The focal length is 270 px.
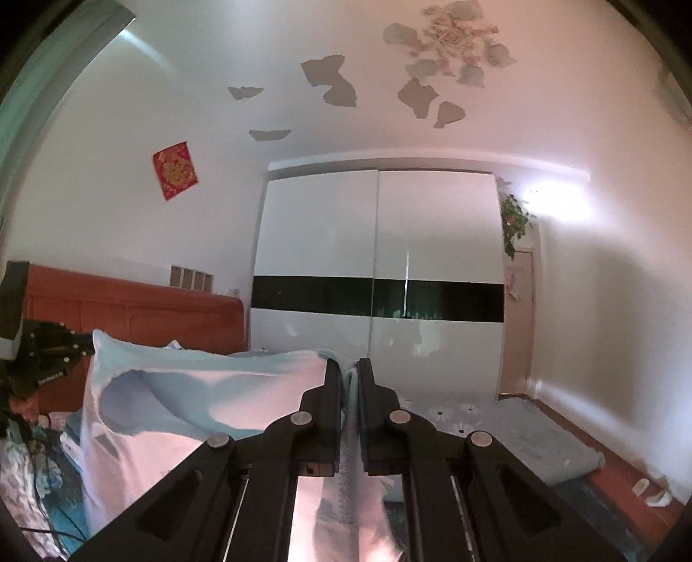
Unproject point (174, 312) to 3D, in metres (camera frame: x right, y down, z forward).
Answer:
(-0.995, 0.095, 1.333)

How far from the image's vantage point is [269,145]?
216.1 cm

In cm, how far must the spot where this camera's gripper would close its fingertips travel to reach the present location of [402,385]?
195.1

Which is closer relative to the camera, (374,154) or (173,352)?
(173,352)

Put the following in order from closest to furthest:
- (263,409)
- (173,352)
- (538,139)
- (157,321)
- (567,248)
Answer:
(263,409) → (173,352) → (157,321) → (538,139) → (567,248)

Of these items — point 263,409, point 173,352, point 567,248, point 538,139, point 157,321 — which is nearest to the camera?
point 263,409

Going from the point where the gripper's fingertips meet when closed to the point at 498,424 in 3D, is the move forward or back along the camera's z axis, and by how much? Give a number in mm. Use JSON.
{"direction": "forward", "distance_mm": 905}

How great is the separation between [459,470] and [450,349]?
6.515 feet

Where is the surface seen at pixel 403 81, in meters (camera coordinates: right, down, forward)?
(0.396, -1.435, 1.314)

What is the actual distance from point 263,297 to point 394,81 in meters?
2.041

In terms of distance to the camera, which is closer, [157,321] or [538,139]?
[157,321]

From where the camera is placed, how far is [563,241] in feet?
7.430

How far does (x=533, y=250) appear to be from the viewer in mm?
2973

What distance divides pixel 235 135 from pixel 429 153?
1737 millimetres

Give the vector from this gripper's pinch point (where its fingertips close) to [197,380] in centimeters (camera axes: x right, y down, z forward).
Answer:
(-9.2, 1.6, 1.2)

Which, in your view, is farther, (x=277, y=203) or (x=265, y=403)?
(x=277, y=203)

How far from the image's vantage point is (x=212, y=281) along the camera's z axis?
6.088 ft

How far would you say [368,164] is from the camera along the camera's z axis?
2.221 metres

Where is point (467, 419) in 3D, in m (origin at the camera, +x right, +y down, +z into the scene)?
(0.642, 0.640, 1.172)

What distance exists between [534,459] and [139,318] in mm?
1831

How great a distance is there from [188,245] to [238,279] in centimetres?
61.9

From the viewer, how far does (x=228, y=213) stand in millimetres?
2009

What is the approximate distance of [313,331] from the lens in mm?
2141

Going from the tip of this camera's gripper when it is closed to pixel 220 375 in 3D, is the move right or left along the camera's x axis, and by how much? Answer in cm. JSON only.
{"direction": "left", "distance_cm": 7.5}

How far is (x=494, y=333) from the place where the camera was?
178.7 centimetres

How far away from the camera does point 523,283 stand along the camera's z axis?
3022mm

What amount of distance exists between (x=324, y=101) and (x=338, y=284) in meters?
1.463
